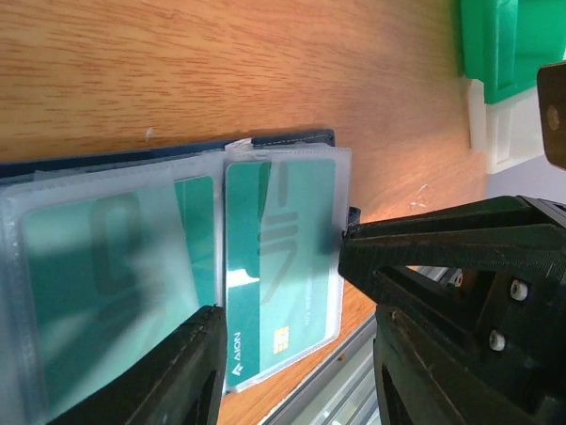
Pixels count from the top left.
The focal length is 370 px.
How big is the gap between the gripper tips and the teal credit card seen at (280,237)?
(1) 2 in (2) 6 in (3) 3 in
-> (1)
